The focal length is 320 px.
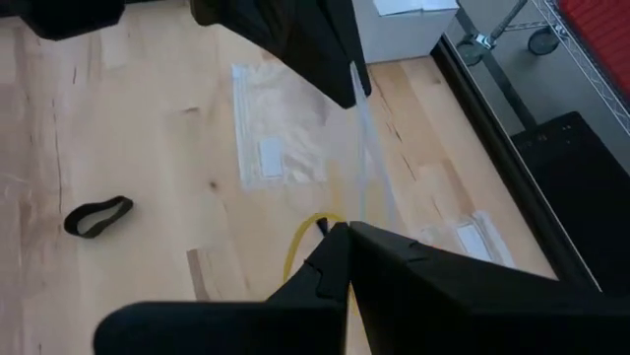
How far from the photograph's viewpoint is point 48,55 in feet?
1.176

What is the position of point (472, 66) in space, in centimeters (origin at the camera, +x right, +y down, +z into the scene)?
(70.9, -51.2, 144.0)

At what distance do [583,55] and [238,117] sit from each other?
1182mm

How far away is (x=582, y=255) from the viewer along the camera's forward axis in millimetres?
519

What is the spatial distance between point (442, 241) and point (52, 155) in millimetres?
408

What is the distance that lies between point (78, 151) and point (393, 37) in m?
0.370

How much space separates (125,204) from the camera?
0.974ft

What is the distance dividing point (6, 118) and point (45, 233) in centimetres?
13.6

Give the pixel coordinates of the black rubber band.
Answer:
(98, 214)

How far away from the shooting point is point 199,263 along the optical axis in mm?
297

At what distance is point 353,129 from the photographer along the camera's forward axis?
1.235ft

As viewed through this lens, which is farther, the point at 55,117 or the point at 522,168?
the point at 522,168

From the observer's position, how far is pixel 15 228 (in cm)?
28.7

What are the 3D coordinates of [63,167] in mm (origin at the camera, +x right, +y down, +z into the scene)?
(-251, -12, 314)

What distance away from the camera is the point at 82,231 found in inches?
11.32

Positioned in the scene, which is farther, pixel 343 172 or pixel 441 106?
pixel 441 106

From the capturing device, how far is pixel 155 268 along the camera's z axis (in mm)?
291
